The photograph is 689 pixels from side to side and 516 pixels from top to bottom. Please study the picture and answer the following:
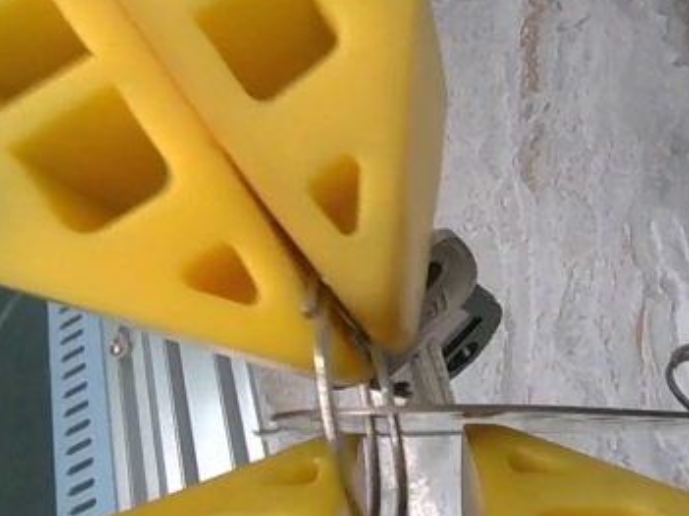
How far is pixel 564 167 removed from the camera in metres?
0.352

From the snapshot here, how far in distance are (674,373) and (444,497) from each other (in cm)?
10.7

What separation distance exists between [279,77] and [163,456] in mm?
362

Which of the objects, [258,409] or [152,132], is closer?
[152,132]

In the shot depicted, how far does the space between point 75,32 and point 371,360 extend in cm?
4.1

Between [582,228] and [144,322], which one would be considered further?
[582,228]

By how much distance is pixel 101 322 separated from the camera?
1.523 ft

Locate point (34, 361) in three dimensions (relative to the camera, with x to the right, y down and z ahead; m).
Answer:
(-0.184, 0.061, 0.480)

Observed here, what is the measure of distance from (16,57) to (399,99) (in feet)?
0.115

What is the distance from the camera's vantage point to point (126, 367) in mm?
442

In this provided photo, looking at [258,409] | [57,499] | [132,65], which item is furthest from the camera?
[57,499]

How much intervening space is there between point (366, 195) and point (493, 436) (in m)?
0.036

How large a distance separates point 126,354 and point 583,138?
0.274 m

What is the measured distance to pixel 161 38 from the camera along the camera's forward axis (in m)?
0.066

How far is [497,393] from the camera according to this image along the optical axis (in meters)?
0.332

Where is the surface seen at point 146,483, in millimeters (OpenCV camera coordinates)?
(-99, 112, 408)

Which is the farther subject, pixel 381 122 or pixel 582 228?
pixel 582 228

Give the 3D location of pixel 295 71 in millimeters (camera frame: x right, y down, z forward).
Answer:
(-5, -19, 76)

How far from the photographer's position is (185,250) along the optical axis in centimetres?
6.7

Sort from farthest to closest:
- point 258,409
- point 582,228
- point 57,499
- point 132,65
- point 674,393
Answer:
1. point 57,499
2. point 258,409
3. point 582,228
4. point 674,393
5. point 132,65

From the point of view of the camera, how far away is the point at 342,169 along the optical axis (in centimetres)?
6.8

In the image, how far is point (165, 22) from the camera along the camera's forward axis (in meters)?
0.066

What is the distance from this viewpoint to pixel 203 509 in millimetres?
76
